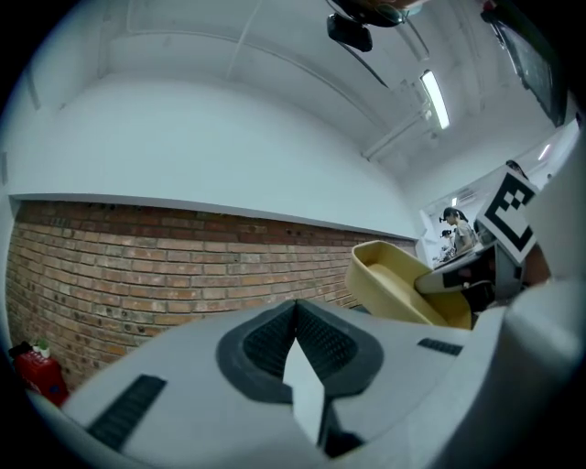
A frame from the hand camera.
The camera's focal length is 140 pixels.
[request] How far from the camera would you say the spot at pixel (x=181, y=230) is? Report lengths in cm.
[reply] 58.3
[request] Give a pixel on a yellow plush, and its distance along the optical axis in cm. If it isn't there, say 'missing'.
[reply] missing
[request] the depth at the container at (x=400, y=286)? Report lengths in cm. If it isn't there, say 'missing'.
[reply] 17.1
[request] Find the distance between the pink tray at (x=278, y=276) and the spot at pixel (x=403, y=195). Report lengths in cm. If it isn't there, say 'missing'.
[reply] missing
